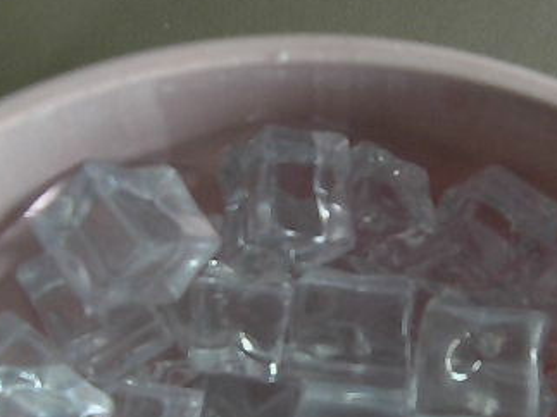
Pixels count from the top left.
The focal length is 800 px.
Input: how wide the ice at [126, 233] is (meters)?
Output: 0.028 meters
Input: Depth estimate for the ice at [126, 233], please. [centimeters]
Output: 14.6 centimeters
